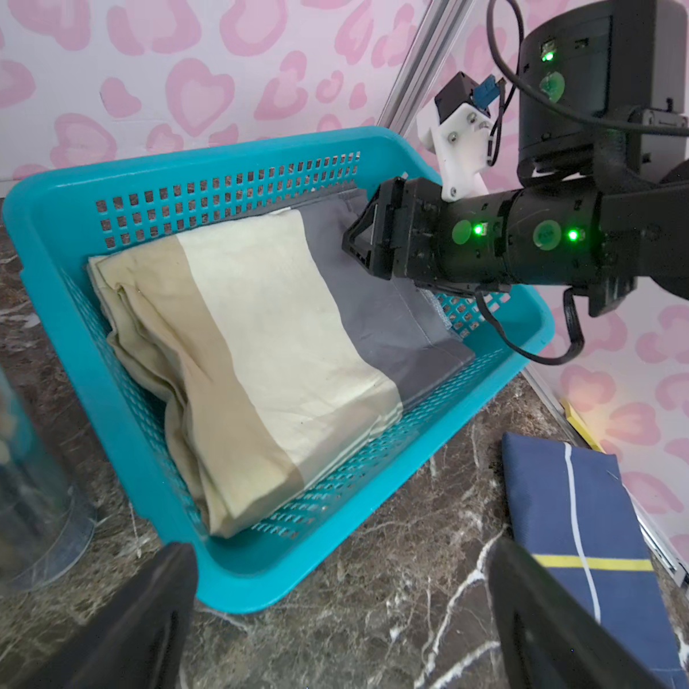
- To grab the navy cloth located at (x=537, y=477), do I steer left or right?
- Right.
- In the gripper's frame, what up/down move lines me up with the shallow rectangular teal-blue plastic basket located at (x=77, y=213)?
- Up 1.8 inches.
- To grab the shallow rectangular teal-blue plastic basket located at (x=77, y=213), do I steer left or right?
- Left.
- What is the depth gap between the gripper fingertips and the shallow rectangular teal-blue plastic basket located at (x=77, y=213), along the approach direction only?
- 7.4 inches.
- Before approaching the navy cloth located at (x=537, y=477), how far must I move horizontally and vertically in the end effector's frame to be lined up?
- Right 7.2 inches and down 7.4 inches.
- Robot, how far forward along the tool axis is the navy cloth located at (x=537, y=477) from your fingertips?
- 8.4 inches.
